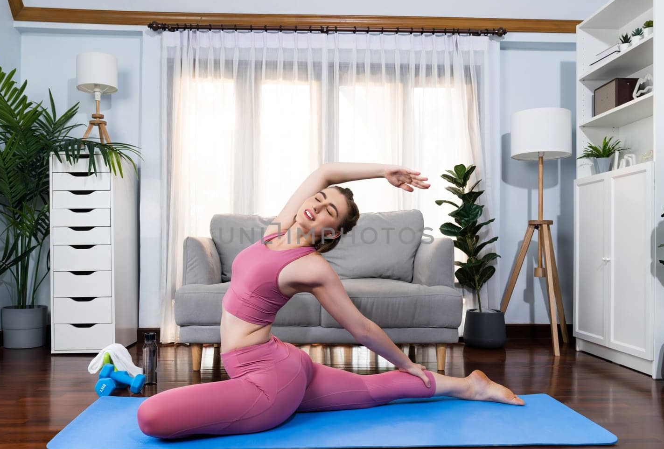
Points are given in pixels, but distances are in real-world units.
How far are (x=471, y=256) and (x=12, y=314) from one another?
3.12 meters

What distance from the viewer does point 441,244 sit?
3.14 meters

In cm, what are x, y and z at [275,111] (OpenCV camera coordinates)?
(-43, -85, 408)

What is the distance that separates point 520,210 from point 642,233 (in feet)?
4.65

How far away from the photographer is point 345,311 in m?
1.81

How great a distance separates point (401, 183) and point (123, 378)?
158 centimetres

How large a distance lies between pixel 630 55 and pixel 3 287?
4.37 m

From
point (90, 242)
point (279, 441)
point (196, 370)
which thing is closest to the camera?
point (279, 441)

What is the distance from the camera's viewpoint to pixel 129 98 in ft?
13.6

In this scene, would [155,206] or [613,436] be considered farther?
[155,206]

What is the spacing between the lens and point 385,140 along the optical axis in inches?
161

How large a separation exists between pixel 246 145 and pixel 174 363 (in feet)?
5.53

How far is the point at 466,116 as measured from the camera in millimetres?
4087

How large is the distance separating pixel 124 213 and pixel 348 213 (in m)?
2.45

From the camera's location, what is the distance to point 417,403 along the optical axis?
2216mm

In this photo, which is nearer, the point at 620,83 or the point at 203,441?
the point at 203,441

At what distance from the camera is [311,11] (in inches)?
161

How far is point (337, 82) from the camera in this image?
4.08 m

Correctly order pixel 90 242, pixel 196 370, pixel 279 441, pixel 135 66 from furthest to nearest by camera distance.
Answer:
pixel 135 66 > pixel 90 242 > pixel 196 370 > pixel 279 441

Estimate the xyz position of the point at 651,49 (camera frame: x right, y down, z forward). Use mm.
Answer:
(1848, -1013, 3146)

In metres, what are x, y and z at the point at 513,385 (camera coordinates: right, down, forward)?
(0.88, 0.78, 2.61)

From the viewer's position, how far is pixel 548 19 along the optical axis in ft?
13.8

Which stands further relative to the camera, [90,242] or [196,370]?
[90,242]
